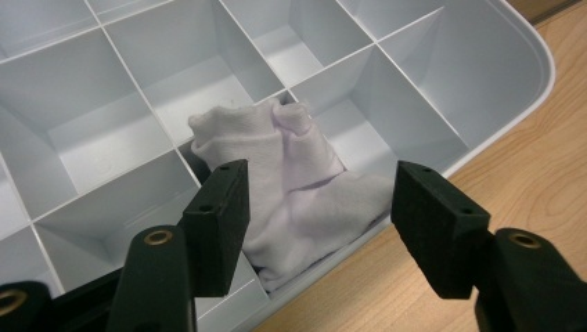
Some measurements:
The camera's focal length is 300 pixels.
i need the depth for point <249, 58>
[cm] 22.9 cm
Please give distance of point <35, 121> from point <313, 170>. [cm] 21.2 cm
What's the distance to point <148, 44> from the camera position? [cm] 22.8 cm
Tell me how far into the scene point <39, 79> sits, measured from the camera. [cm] 20.1 cm
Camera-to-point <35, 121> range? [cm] 22.2 cm
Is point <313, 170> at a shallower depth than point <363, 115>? Yes
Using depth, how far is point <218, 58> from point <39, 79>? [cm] 13.2 cm
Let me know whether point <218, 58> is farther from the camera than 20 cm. Yes
